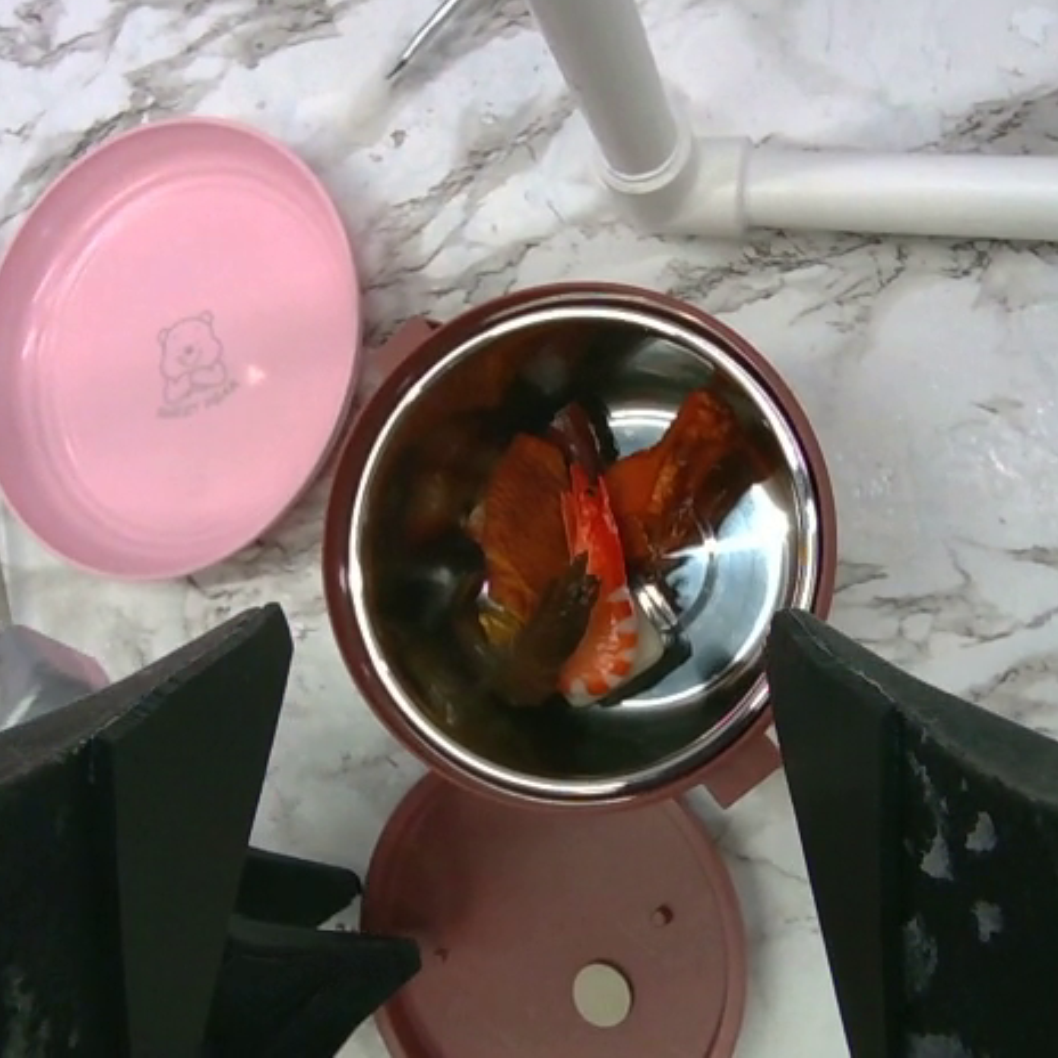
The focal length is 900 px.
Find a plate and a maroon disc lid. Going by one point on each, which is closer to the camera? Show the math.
Plate: at (169, 345), depth ≈ 40.1 cm
Maroon disc lid: at (580, 933), depth ≈ 31.7 cm
Depths: 31.7 < 40.1
Answer: maroon disc lid
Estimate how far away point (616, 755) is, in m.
0.255
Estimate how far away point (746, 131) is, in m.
0.333
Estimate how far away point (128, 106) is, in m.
0.427
